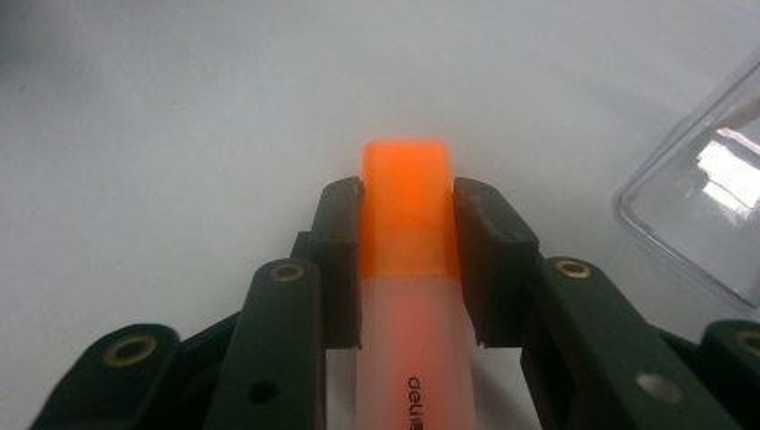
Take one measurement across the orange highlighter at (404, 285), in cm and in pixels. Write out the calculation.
True size ≈ 2.1 cm
Edge pixels: (361, 285), (461, 285)
Apparent size = 461 - 361 = 100 px
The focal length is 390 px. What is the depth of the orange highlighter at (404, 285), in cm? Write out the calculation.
Depth = focal length · true size / apparent size = 390 · 2.1 / 100 = 8.2 cm
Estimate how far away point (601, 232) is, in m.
0.113
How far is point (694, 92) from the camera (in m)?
0.139
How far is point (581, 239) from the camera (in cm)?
11.2
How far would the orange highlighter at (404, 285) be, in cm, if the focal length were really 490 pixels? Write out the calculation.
Depth = focal length · true size / apparent size = 490 · 2.1 / 100 = 10.3 cm
